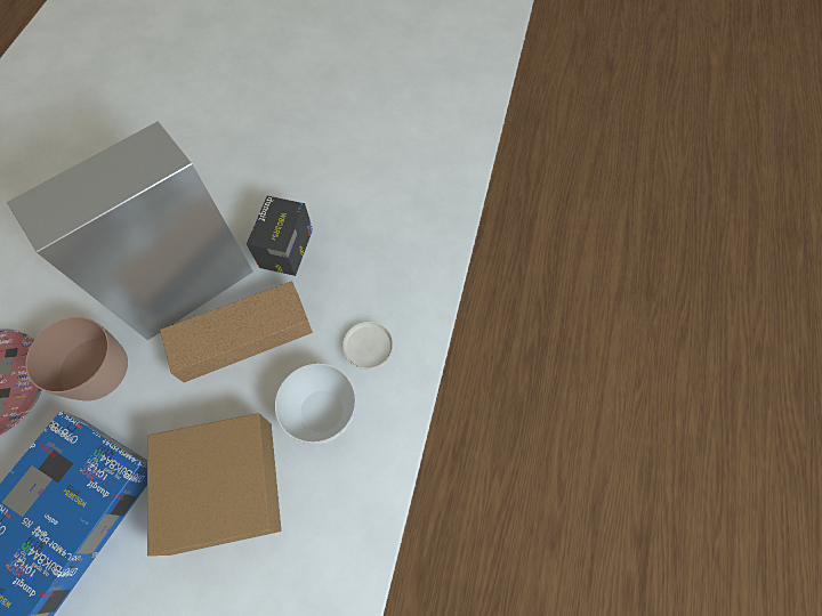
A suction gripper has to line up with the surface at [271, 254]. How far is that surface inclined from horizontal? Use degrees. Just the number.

89

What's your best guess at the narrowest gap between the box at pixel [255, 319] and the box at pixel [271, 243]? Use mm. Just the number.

26

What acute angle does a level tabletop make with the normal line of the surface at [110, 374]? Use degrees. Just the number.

5

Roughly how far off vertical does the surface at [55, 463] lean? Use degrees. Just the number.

90

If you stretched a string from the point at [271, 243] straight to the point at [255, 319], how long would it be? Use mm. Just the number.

93

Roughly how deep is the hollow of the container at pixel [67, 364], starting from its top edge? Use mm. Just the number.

52

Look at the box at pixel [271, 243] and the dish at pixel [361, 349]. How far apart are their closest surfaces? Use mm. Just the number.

108

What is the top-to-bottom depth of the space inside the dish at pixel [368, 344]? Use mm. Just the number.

8

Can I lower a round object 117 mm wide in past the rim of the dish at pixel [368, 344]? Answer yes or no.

no

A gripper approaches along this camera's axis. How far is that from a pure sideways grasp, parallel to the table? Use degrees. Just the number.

66

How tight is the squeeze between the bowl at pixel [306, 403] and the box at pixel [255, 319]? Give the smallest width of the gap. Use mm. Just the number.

54

